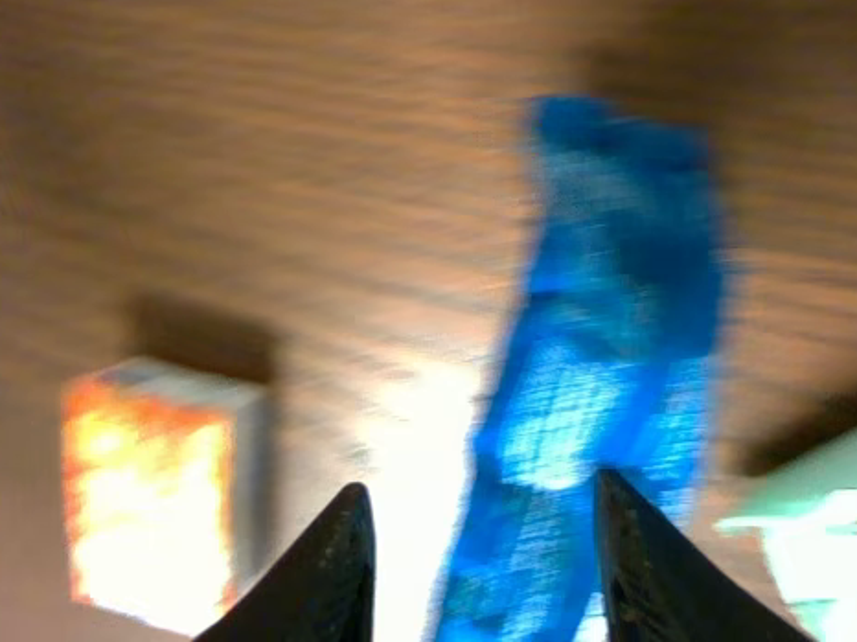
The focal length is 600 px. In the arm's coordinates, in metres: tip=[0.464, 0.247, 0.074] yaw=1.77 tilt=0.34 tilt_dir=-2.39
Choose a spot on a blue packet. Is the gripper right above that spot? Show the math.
Blue packet: at (602, 396)
Going straight down, the gripper lands at: (521, 388)
Gap right in the image ≈ 0.022 m
Gap up in the image ≈ 0.010 m
Image right, in the arm's axes = (cos(yaw), sin(yaw)) = (cos(1.77), sin(1.77)) = (-0.198, 0.980)
Image up, in the arm's axes = (-sin(yaw), cos(yaw)) = (-0.980, -0.198)
Move = gap right · image right + gap up · image up = 0.022 · (-0.198, 0.980) + 0.010 · (-0.980, -0.198) = (-0.014, 0.020) m
New position = tip + move = (0.464, 0.247) + (-0.014, 0.020) = (0.450, 0.267) m
Length of the move = √((-0.014)² + 0.020²) = 0.024 m
Lined up (within 0.02 m)? 0.024 ≥ 0.02, so no
